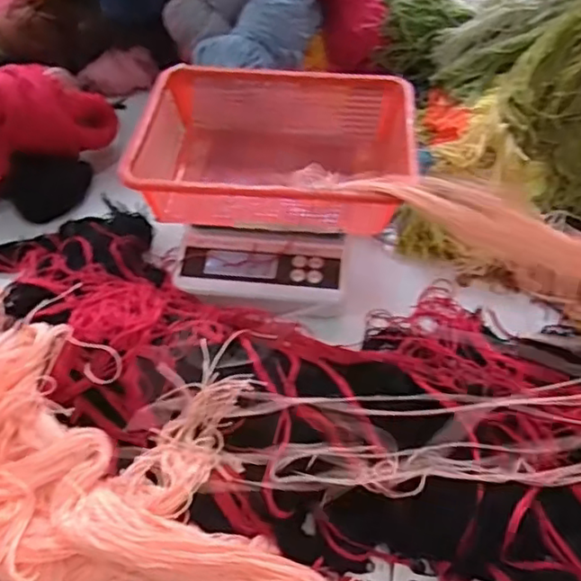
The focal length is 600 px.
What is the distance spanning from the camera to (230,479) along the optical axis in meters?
0.41

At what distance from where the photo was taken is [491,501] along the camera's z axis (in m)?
0.39

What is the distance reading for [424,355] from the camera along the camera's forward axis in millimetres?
491

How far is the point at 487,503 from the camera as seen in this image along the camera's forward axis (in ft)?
1.28

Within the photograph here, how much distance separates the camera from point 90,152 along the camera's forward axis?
648 mm

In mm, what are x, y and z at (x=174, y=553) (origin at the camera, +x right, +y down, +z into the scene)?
(-70, 159, 365)

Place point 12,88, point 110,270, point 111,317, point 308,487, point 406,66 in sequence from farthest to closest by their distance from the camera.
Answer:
1. point 406,66
2. point 12,88
3. point 110,270
4. point 111,317
5. point 308,487

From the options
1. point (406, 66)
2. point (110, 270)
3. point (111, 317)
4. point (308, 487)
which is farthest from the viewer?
point (406, 66)

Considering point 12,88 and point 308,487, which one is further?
point 12,88

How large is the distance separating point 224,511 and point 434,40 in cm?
56.9

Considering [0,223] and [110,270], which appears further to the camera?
[0,223]

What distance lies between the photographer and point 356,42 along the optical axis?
704 millimetres

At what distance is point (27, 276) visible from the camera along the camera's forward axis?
51.9 cm

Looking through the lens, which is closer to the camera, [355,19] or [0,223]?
[0,223]

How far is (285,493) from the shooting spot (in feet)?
1.28

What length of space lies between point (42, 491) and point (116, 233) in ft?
0.78

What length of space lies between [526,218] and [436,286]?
119 mm

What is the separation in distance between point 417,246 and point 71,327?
0.32 metres

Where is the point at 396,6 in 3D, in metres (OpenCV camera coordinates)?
(0.123, -0.330, 0.701)

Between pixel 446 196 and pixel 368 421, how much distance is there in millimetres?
187

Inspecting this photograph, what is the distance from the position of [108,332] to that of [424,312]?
0.27 m

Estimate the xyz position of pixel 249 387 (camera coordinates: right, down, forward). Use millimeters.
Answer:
(-30, 70, 437)

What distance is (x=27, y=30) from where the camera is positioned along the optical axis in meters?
0.73
